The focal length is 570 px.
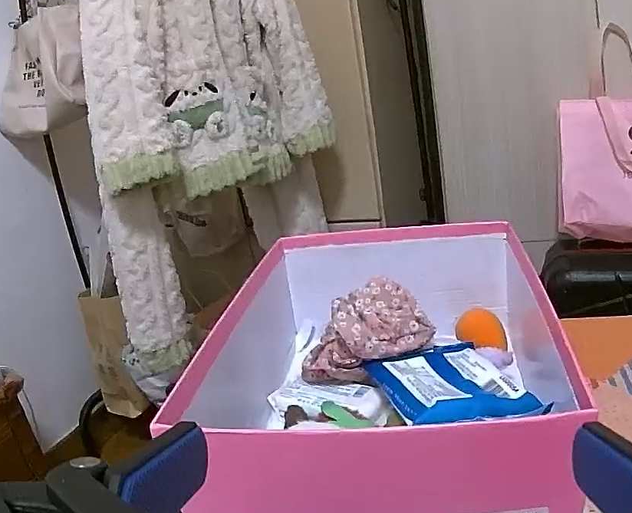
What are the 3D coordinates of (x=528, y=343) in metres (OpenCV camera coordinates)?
(0.148, 0.060, 0.379)

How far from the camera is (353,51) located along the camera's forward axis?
1.239 m

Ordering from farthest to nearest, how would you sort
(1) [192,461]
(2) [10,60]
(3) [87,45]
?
(2) [10,60]
(3) [87,45]
(1) [192,461]

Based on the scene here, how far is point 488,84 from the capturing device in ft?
3.532

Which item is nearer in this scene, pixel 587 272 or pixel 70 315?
pixel 587 272

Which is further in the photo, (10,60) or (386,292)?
(10,60)

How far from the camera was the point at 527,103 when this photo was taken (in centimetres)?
106.3

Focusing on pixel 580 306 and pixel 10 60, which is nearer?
pixel 580 306

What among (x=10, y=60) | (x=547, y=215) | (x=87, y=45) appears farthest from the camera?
(x=10, y=60)

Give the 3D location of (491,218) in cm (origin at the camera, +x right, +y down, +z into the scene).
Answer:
(36.6, -8.2, 116.6)

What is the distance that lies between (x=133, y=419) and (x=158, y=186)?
89.7 centimetres

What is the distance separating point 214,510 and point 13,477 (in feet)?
2.856

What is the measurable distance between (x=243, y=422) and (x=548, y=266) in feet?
2.678

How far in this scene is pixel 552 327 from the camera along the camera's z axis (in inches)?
11.73

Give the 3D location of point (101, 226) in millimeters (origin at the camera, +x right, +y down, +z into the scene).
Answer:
(-570, -84, 1447)

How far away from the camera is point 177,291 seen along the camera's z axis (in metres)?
1.028

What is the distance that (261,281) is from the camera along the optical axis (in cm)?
44.5

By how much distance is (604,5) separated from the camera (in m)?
0.944

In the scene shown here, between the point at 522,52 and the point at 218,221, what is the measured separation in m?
0.835

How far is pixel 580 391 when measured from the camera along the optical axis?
23.1 cm

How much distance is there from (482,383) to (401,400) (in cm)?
5.1

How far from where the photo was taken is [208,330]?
1242 mm

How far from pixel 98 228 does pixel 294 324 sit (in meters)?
1.125
